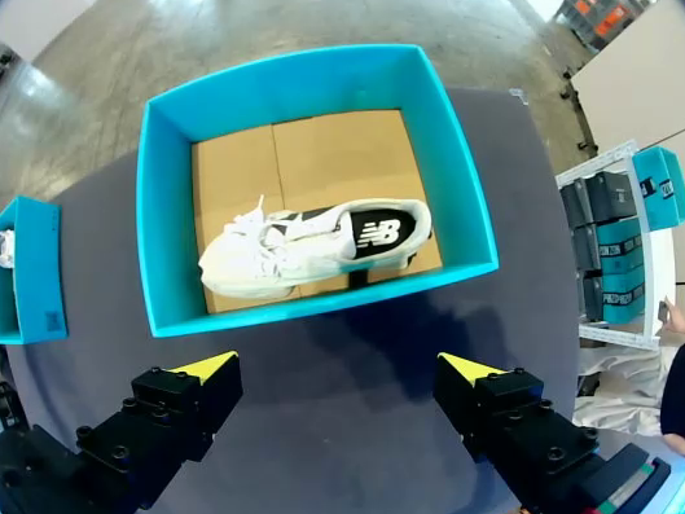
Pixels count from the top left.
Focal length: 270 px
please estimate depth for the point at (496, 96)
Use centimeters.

Around 42.7 cm

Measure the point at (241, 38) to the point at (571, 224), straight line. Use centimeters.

Around 222.4 cm

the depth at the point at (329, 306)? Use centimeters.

Around 23.8 cm

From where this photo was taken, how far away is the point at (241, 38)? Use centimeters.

Around 126.5 cm

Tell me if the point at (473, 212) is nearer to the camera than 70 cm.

Yes

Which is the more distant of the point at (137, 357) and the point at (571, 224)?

The point at (571, 224)

